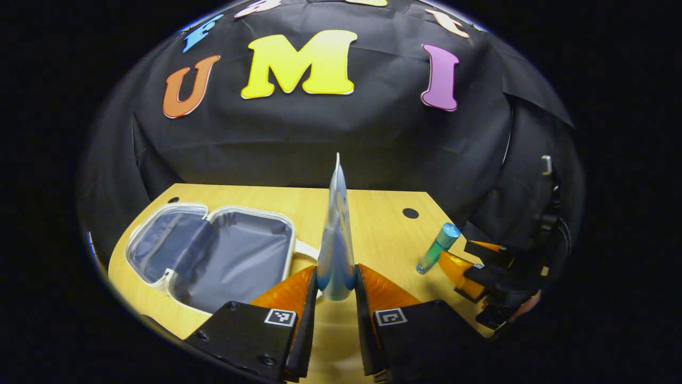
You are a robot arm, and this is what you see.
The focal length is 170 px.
(1) How far is pixel (x=258, y=249) to pixel (x=223, y=298) (centimeters)? A rough figure will do. Leave out the unit.
Solution: 15
(2) What's the z-distance of pixel (x=268, y=109) from the camera (centimeters)? A rough figure will do. Leave out the unit.
Solution: 41
(3) i need the depth for pixel (x=215, y=129)
Answer in centimeters. A rough figure will do. Leave out the unit.
Solution: 42
(4) depth from camera for pixel (x=258, y=249)
Answer in centimeters. A rough figure will do. Leave out the unit.
Solution: 31
(5) What's the range from the camera to pixel (x=411, y=268) (centimeters)? A rough figure will do. Leave out the unit.
Solution: 31
(6) Is pixel (x=376, y=309) located more distant from the camera compared to pixel (x=223, y=298)?
Solution: nope
(7) How far do you reckon pixel (x=215, y=129) is from pixel (x=376, y=309) (centimeters)? A rough figure will do. Leave out the unit.
Solution: 64
